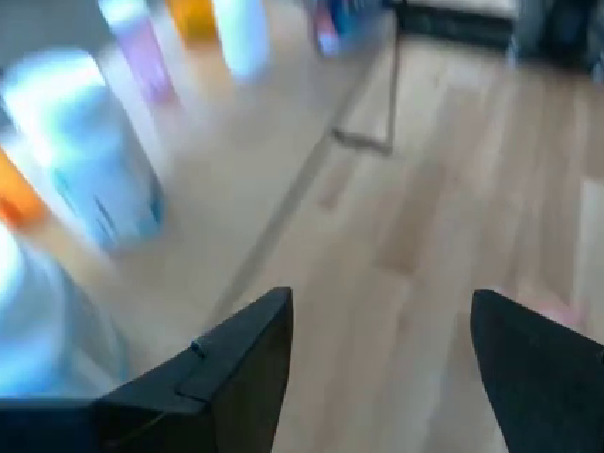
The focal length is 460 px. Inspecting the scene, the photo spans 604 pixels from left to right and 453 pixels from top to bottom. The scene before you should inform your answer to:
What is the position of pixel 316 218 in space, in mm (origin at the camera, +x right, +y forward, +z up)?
(15, 443, 7)

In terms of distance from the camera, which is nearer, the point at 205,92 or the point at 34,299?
the point at 34,299

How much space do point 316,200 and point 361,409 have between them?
208 millimetres

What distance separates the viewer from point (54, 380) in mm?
164

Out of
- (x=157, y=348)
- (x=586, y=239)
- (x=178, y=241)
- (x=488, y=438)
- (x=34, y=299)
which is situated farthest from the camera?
(x=586, y=239)

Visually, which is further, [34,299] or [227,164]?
[227,164]

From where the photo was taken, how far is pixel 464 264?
0.40 meters

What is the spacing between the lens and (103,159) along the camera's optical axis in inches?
8.20

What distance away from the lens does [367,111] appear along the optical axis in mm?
537

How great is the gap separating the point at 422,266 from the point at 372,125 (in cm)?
19.6

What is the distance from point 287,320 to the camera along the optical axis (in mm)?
95

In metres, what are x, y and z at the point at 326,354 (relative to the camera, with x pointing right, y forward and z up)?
(0.020, 0.359, -0.101)

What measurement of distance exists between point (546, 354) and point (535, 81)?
0.57 metres

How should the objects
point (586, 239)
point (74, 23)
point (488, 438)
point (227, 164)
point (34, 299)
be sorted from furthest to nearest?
point (74, 23) → point (586, 239) → point (488, 438) → point (227, 164) → point (34, 299)

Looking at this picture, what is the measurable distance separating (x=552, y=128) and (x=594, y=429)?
51.5 cm

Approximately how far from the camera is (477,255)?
39.9 cm

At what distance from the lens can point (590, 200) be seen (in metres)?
0.42

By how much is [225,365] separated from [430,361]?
31.0 cm

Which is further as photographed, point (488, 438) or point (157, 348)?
point (488, 438)

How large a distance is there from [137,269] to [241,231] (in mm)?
55

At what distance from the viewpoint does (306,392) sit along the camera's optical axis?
342mm

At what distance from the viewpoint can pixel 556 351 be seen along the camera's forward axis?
0.07 meters

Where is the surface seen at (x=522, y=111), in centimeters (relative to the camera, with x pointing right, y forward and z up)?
(25.9, 51.3, 13.5)
